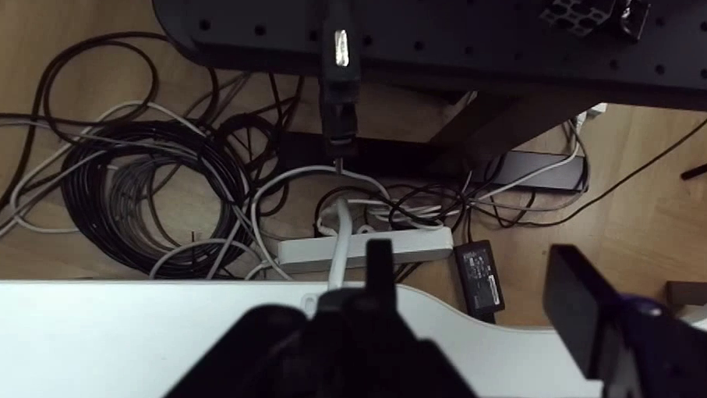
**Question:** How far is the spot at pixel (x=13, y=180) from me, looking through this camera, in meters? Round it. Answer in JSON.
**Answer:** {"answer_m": 1.03}

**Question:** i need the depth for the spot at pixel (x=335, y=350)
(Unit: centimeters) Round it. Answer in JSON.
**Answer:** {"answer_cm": 12}

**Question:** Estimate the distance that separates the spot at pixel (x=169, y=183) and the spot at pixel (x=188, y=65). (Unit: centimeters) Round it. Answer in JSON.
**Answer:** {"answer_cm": 22}

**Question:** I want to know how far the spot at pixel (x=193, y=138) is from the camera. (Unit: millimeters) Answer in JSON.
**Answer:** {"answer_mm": 1051}

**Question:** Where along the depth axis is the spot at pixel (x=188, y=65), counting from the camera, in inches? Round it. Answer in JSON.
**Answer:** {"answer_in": 42}

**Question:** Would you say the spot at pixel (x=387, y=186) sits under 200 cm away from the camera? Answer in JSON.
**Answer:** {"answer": true}

